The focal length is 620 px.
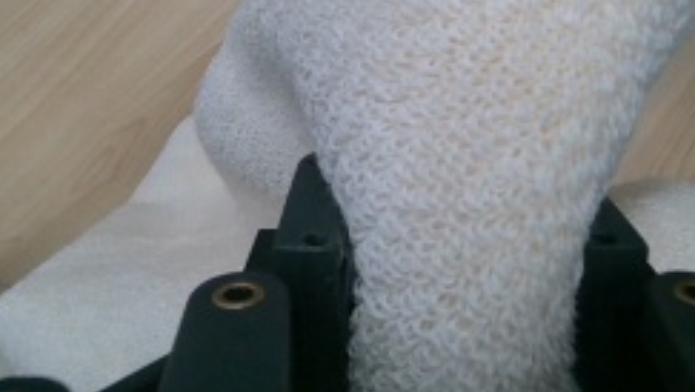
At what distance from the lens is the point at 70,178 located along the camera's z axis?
374 millimetres

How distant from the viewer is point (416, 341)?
0.08 m

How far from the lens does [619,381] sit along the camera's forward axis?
79mm

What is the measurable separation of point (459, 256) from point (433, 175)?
0.034ft

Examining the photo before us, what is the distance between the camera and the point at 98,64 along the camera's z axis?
1.319 ft

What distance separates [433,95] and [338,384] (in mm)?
39

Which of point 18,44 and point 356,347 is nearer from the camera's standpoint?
point 356,347

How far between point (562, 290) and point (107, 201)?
1.100 feet

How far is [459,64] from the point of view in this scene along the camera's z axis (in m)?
0.08

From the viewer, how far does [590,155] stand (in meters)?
0.08

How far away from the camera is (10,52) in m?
0.41

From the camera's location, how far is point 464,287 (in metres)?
0.08

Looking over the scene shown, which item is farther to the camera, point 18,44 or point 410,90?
point 18,44

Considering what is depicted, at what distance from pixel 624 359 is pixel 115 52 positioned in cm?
39.2

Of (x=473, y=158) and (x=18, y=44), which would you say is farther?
(x=18, y=44)

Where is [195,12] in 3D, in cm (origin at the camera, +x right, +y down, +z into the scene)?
(-10.1, -12.3, 41.0)

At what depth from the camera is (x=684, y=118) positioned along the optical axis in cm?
35.3

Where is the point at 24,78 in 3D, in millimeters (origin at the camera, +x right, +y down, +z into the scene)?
(-210, -77, 403)

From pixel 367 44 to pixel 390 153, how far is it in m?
0.02

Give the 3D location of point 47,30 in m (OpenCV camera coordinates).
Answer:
(-0.202, -0.112, 0.416)
